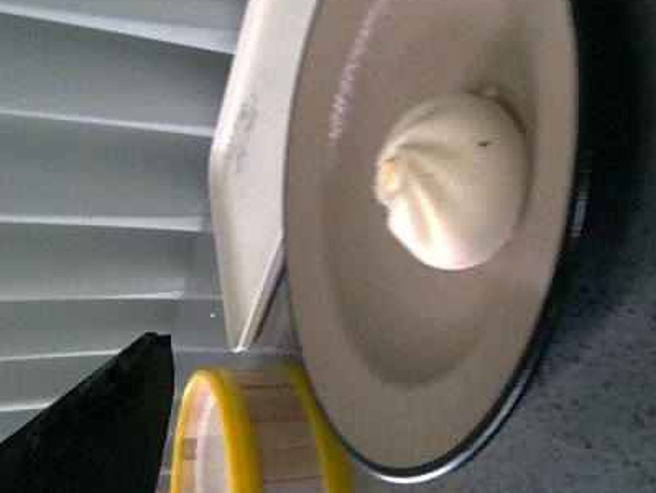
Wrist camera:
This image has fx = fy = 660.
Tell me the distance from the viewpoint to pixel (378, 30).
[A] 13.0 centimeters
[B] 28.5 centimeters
B

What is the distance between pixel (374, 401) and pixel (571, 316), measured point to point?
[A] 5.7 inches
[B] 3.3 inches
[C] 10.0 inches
B

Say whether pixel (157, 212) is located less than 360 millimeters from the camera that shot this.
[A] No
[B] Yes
A

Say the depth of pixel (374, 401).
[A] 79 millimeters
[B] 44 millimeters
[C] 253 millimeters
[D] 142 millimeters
C

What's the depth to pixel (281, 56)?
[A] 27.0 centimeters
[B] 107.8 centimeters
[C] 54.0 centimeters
C

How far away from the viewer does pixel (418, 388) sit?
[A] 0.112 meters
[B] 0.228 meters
B

